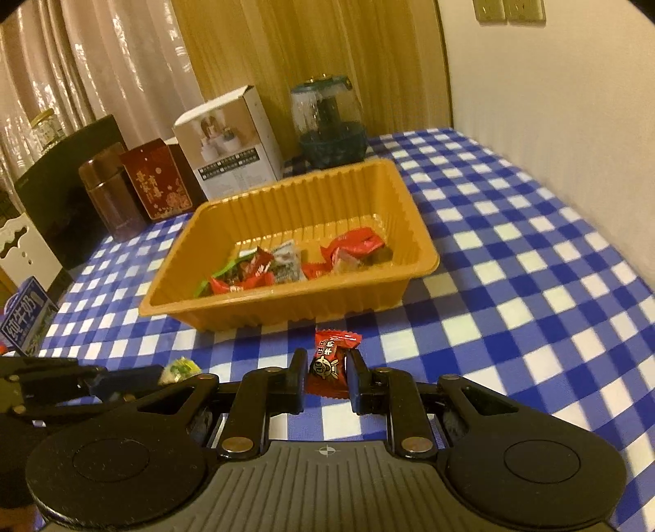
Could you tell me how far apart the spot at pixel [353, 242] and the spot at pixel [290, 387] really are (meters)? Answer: 0.238
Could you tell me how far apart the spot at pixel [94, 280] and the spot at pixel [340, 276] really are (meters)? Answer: 0.508
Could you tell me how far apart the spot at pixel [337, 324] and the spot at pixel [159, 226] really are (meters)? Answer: 0.461
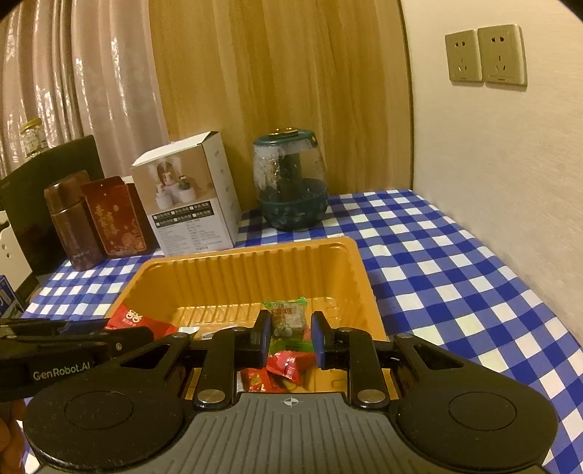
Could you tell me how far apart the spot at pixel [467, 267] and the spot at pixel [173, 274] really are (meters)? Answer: 0.391
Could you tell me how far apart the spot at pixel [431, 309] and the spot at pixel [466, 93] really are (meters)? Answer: 0.334
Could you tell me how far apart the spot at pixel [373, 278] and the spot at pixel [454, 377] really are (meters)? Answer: 0.282
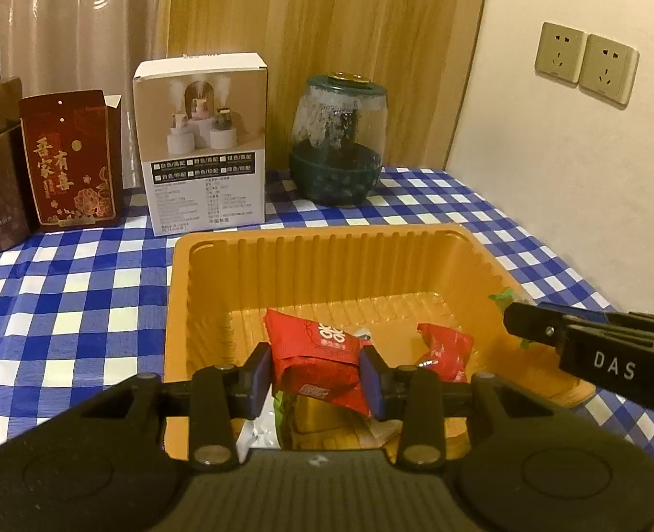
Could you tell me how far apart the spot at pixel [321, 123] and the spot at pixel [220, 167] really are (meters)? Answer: 0.130
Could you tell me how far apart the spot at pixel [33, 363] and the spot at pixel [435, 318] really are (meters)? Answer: 0.357
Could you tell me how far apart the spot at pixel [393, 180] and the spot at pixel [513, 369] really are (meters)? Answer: 0.388
